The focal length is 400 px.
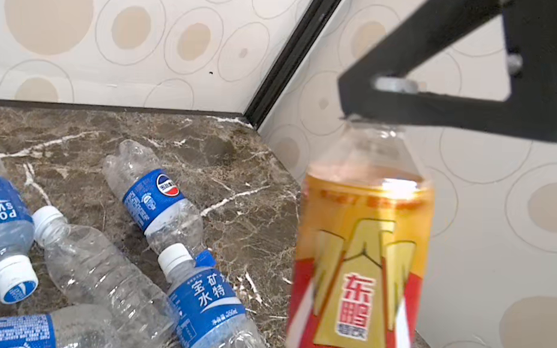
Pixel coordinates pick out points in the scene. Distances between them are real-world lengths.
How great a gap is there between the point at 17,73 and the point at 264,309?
0.41 metres

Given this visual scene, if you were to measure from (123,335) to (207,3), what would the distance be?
46.3cm

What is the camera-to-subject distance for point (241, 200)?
0.57 meters

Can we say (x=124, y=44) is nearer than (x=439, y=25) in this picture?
No

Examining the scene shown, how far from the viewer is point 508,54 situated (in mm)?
155

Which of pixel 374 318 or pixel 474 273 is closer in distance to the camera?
pixel 374 318

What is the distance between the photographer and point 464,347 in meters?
0.64

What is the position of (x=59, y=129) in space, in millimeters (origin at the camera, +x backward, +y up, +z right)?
(-453, 52, -268)

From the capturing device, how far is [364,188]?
18.4 cm

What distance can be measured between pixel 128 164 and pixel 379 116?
0.945 feet

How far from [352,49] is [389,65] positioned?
1.832 feet

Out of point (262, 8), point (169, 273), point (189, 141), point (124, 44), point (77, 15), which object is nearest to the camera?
point (169, 273)

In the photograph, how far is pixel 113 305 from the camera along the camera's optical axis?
29.0 cm

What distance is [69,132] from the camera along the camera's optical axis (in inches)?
18.08

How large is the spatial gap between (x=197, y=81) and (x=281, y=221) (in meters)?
0.27

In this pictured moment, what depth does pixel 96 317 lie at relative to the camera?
0.26 metres

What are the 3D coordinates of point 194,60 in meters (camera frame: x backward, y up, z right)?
(-0.649, 0.168, -0.139)

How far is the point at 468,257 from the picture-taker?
63.0 centimetres

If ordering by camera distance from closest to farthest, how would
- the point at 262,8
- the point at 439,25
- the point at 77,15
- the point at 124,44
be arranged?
the point at 439,25 → the point at 77,15 → the point at 124,44 → the point at 262,8

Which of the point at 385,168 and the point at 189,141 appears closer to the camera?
the point at 385,168

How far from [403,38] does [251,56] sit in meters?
0.57

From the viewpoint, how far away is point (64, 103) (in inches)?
20.33

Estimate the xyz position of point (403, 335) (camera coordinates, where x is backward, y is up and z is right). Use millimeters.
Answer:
(-190, -68, 53)
